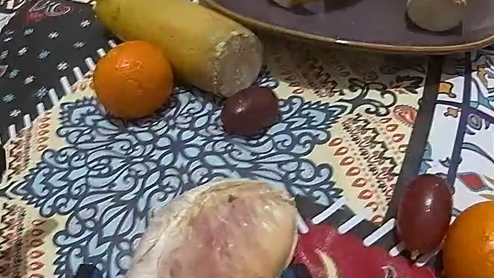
- Is the orange located at x=131, y=77 over 6 cm across?
- No
- The orange located at x=131, y=77: which way does the dark plate located at x=364, y=11 have to move to get there, right or left?
- Left
- Tell me whether the dark plate located at x=364, y=11 needs to go down or up in the image to reach the orange located at x=131, y=77.
- Down
